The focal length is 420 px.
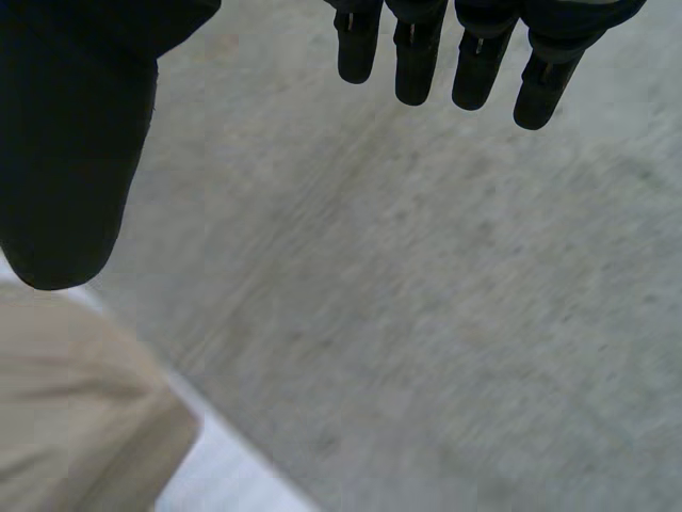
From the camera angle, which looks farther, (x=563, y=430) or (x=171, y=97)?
(x=171, y=97)

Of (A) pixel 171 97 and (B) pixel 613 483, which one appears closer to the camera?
(B) pixel 613 483

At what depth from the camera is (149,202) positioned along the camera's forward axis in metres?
0.605

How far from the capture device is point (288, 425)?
53.2 cm

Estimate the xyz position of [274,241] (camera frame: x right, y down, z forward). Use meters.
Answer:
(-0.084, -0.015, 0.566)

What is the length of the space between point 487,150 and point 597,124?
0.134 meters

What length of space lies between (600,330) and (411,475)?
0.280 metres

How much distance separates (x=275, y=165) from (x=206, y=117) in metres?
0.132

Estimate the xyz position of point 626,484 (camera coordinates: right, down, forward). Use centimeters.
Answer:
(31.9, 25.7, 46.0)

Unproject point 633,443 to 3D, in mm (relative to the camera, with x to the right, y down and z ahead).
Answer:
(330, 213, 464)

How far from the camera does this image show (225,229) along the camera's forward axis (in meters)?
0.580

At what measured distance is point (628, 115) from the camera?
50.6 centimetres

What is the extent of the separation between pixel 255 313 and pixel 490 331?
0.981 feet

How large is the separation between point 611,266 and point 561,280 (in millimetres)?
58

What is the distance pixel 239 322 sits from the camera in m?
0.560

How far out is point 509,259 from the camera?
20.12 inches

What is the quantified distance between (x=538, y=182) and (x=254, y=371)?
0.432m

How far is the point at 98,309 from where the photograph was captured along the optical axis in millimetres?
588

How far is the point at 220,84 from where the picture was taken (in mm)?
608

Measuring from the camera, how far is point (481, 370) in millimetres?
502
